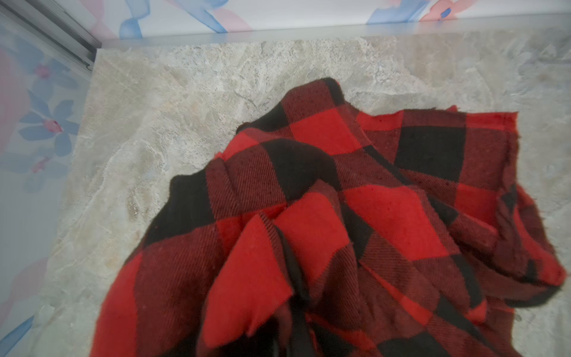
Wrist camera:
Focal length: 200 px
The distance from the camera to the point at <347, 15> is 20.5 centimeters.
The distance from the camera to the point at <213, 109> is 20.6 centimeters.
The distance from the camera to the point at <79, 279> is 19.4 centimeters.
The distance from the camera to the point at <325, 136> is 13.4 centimeters.
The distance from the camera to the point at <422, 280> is 9.2 centimeters.
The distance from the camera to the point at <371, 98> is 18.6 centimeters.
